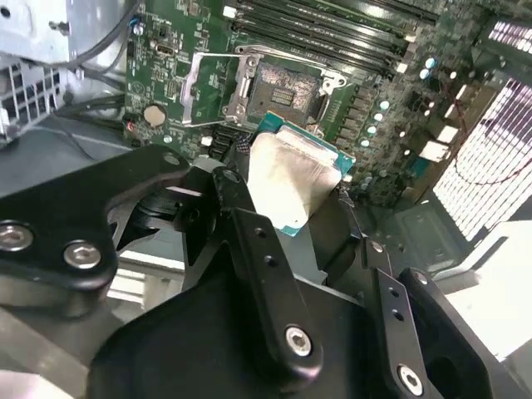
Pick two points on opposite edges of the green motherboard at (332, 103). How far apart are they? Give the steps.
Physical span: about 30.2 cm
Opposite edges: (126, 103), (449, 103)
Span in pixels = 449 - 126 = 323 px
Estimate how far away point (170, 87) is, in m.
0.305
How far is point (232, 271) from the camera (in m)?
0.080
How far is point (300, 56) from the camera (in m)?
0.285
